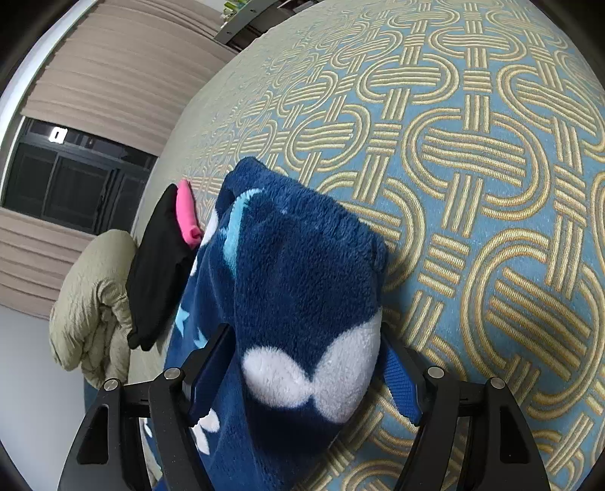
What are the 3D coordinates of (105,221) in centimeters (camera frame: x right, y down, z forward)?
(-191.8, -40.9, 162.5)

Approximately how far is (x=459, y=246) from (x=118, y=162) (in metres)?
2.52

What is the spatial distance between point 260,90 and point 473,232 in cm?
38.1

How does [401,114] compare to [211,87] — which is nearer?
[401,114]

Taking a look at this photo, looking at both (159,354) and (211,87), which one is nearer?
(159,354)

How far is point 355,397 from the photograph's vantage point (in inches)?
3.38

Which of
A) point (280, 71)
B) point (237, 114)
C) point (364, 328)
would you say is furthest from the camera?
point (237, 114)

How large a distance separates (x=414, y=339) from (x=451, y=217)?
6.2cm

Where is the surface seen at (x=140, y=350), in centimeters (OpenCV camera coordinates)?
(-51.2, 27.2, 56.7)

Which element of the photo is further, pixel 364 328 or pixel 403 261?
pixel 403 261

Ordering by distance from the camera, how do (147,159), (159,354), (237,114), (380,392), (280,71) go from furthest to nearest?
(147,159) > (159,354) > (237,114) > (280,71) > (380,392)

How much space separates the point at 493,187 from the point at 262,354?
0.13 metres

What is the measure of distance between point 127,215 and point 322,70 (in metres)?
2.34

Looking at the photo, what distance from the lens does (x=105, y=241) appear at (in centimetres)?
81.7

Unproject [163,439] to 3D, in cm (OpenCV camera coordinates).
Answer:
(-3.8, 4.8, 4.1)

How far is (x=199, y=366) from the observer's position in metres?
0.08

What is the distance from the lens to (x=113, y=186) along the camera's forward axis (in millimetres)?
1584

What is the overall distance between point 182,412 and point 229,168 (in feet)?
0.99

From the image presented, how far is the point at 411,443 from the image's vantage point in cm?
8.2

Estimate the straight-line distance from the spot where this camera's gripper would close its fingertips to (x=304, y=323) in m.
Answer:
0.04

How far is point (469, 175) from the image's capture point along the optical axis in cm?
9.1

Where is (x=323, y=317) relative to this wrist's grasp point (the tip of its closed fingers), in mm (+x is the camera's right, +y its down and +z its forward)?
(6, -16, -43)

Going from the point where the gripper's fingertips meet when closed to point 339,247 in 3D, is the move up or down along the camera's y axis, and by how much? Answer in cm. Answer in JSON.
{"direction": "up", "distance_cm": 4.3}

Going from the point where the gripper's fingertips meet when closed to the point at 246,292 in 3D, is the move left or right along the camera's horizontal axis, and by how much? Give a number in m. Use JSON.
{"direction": "left", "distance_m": 0.025}

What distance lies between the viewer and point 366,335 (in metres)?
0.08

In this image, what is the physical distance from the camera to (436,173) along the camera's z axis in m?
0.10

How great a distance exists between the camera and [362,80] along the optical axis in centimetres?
15.4
